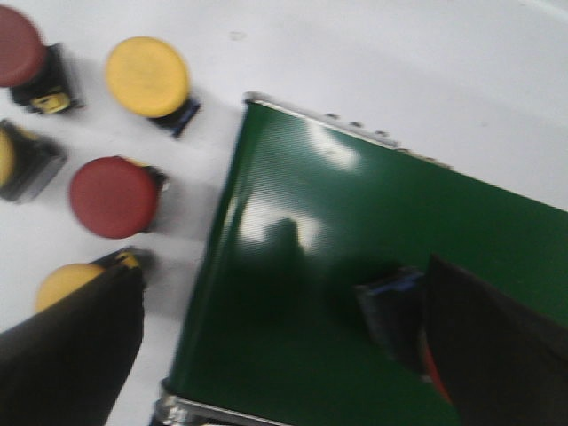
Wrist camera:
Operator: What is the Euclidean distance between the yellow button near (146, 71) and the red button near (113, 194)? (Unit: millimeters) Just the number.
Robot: 59
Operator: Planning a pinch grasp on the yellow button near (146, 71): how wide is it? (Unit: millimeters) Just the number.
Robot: 36
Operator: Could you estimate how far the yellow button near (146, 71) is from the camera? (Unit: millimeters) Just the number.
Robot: 203
